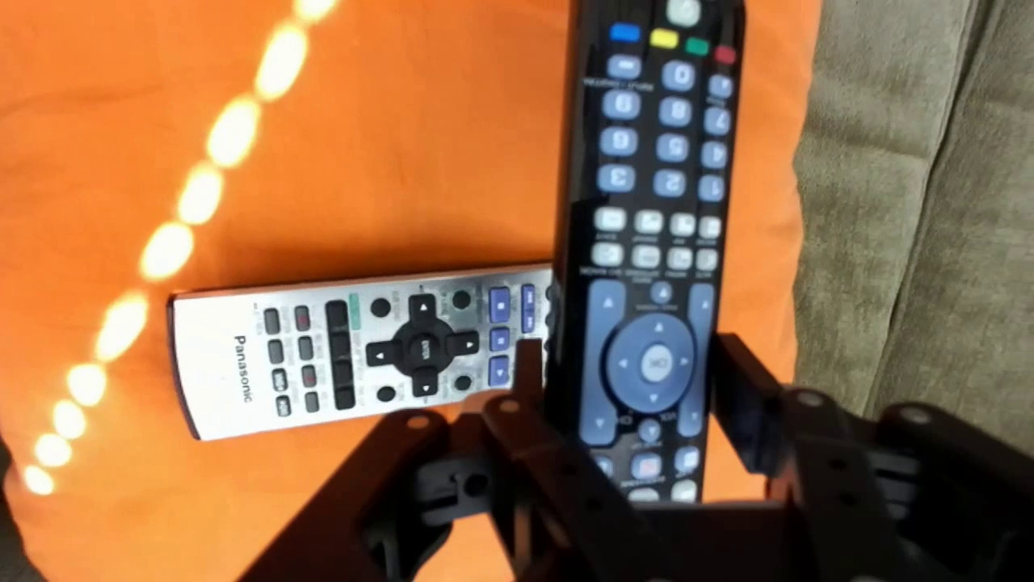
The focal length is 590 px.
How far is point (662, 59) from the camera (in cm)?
14.6
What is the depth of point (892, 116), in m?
0.473
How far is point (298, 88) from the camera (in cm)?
18.8
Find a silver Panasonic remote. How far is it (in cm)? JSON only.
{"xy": [219, 364], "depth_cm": 18.7}
